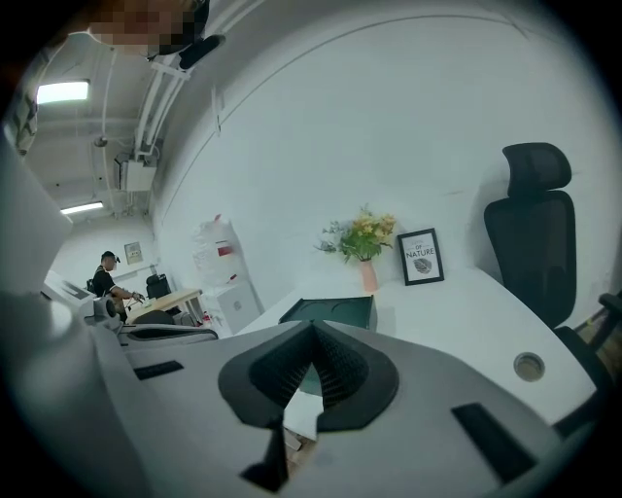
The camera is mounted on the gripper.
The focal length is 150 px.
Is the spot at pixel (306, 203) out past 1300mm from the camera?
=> no
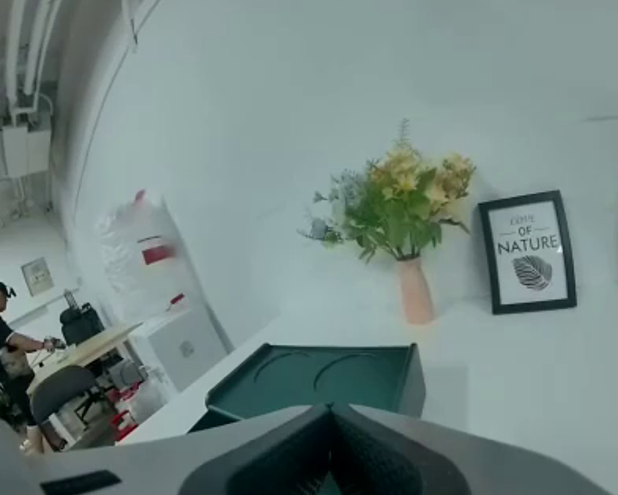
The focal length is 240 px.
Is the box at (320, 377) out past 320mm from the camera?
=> no
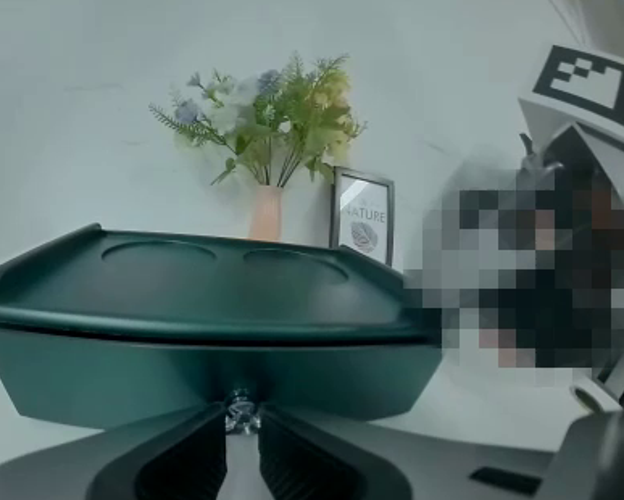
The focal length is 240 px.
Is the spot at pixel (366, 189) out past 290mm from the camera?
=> yes
